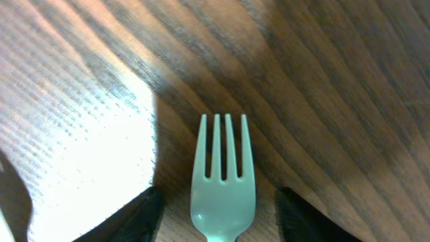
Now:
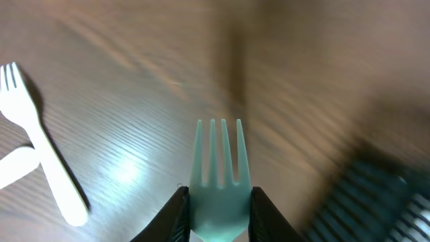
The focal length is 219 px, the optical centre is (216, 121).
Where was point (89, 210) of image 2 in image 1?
out of view
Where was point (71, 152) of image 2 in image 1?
out of view
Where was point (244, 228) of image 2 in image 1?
on the gripper
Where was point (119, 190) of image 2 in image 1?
out of view
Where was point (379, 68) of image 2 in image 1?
out of view
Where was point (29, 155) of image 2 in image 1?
out of view
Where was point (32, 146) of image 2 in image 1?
out of view
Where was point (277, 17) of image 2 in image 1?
out of view
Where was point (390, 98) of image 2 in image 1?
out of view
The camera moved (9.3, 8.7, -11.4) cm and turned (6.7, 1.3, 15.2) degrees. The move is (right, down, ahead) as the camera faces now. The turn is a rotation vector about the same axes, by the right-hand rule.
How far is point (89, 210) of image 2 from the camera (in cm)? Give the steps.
In image 1: out of view, so can't triangulate
Depth by eye ≈ 22.5 cm
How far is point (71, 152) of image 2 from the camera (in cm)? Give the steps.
In image 1: out of view, so can't triangulate
Depth by eye ≈ 21.3 cm
